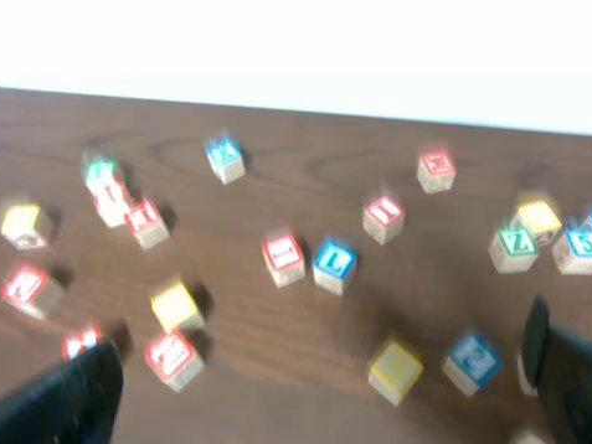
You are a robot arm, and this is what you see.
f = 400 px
With a horizontal ruler's zero at the left edge of the photo, which has the smaller reading, the skewed yellow cube at <395, 370> or the red-lettered cube at <174, 361>?
Options: the red-lettered cube | the skewed yellow cube
the red-lettered cube
Which way do you tap the skewed yellow cube at <395, 370>, right or left in this view, to close the gap between it and the red-lettered cube at <174, 361>?
Options: left | right
left
